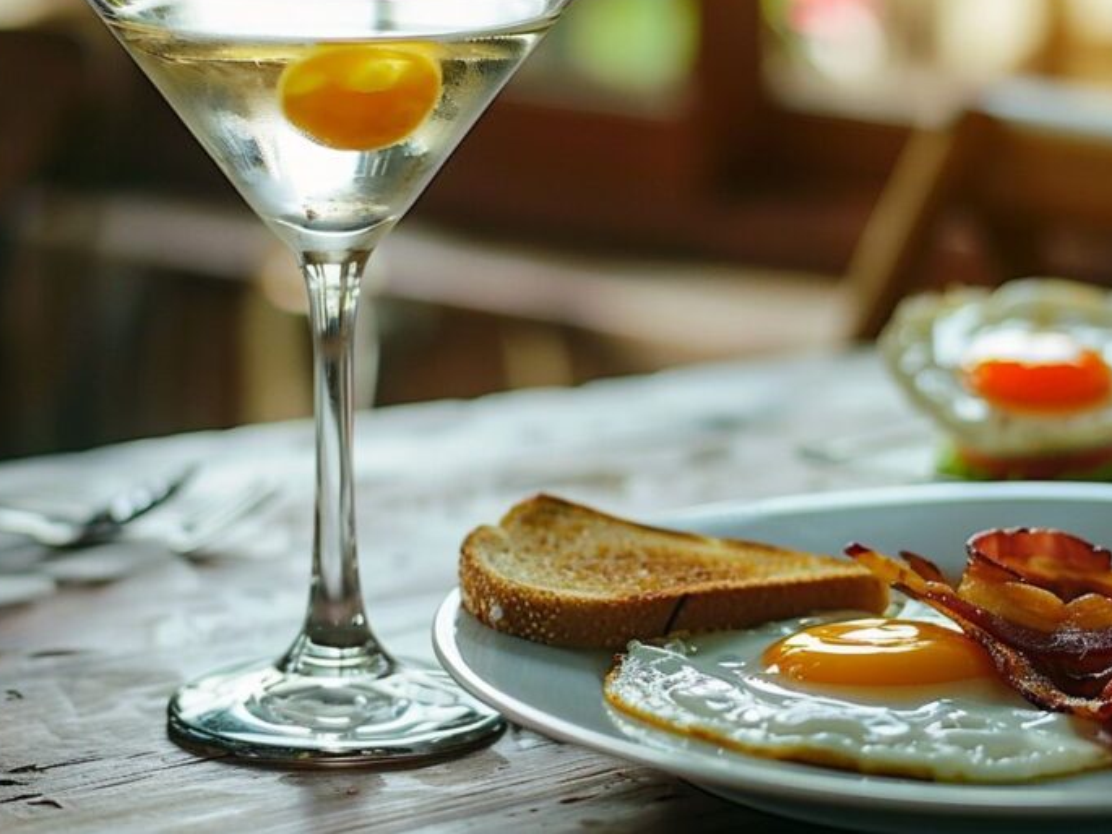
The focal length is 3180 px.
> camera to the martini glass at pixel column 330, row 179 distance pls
Depth: 26.7 inches.
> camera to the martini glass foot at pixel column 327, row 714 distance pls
Depth: 27.3 inches.
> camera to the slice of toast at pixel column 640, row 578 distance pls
Depth: 28.1 inches.
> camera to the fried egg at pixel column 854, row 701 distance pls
Depth: 25.1 inches.
